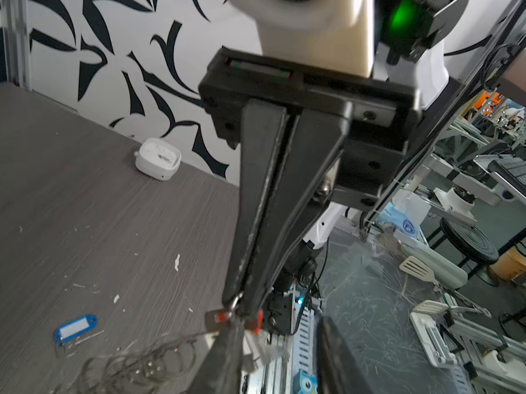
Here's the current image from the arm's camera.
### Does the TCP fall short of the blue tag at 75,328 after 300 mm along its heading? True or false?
false

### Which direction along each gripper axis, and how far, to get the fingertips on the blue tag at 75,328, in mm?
left by 273 mm / down by 257 mm / forward by 194 mm

